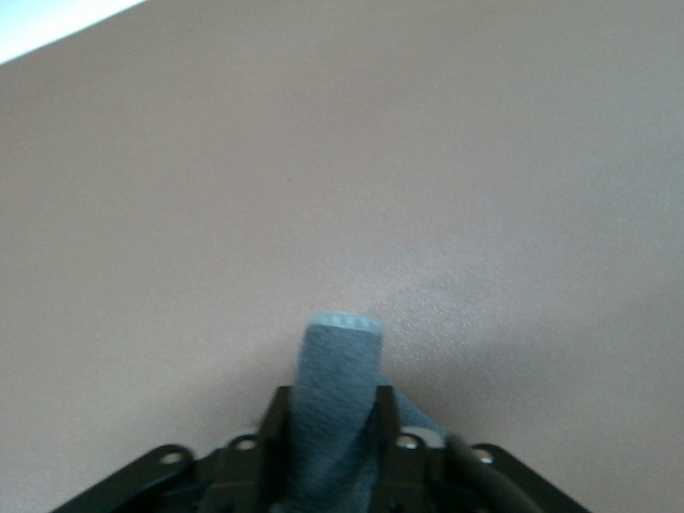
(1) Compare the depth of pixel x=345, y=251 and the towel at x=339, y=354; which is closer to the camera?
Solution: towel at x=339, y=354
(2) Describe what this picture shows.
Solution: A black gripper holds a folded blue-grey cloth in front of a plain, pale greyish-beige surface, with a bright patch in the top left corner.
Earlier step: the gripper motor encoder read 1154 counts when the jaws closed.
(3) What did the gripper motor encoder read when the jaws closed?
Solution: It read 1154 counts.
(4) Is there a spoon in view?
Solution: No, there is no spoon in view.
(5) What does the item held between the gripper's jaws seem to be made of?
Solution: Soft, fuzzy fabric
